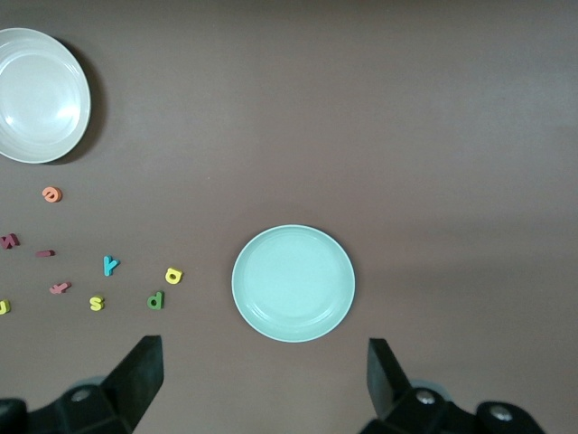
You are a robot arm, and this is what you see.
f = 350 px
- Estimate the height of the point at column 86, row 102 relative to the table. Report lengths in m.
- It's 0.017 meters up.
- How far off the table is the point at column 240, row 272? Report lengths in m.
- Its height is 0.017 meters.
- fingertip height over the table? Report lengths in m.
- The tips are 0.413 meters up.
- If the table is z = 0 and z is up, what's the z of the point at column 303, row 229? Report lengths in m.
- Its height is 0.017 meters.
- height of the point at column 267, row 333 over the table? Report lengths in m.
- It's 0.019 meters up.
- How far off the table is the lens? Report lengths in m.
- It's 0.564 meters up.
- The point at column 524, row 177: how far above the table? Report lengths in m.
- It's 0.000 meters up.
